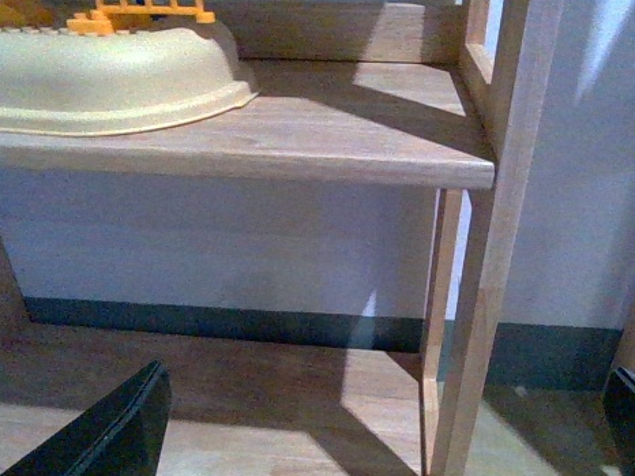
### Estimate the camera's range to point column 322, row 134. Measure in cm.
approximately 36.1 cm

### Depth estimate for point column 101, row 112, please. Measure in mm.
approximately 350 mm

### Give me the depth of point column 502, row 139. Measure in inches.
approximately 12.3 in

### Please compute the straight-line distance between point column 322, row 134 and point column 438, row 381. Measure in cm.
approximately 45.7 cm

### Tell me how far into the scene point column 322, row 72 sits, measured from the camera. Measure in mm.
approximately 521 mm

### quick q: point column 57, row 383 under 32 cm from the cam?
no

